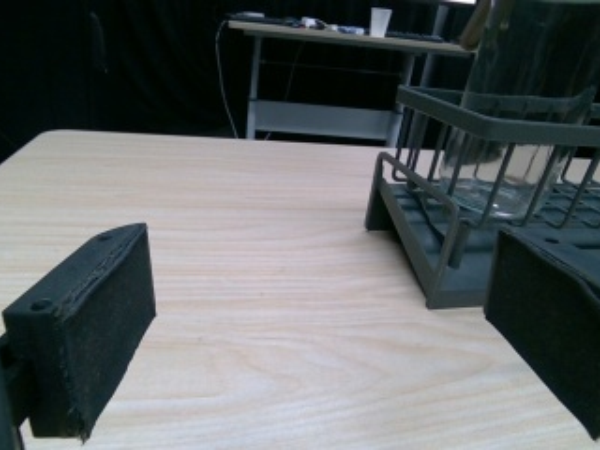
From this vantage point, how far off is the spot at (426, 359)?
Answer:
Approx. 7.5 inches.
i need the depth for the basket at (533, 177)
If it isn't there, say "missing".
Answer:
Approx. 8.4 inches.
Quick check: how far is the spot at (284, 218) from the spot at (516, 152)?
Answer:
Approx. 6.3 inches.
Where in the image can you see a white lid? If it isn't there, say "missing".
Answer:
missing
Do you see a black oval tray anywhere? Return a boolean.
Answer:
False
